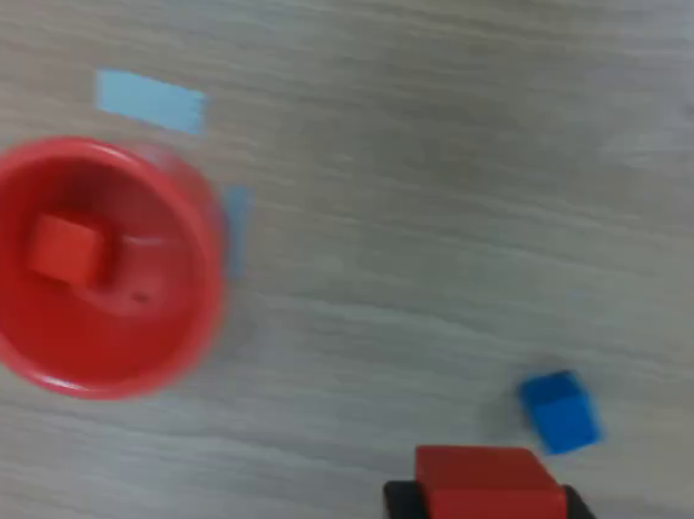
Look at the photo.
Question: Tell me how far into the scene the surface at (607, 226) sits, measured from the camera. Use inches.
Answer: Roughly 13.0 in.

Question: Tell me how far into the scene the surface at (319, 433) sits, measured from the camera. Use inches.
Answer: Roughly 14.1 in.

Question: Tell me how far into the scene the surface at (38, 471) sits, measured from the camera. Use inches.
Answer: Roughly 14.3 in.

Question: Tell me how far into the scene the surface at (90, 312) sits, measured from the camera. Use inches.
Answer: Roughly 12.8 in.

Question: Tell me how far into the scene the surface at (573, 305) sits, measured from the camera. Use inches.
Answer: Roughly 13.4 in.

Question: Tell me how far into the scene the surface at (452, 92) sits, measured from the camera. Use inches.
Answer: Roughly 12.4 in.

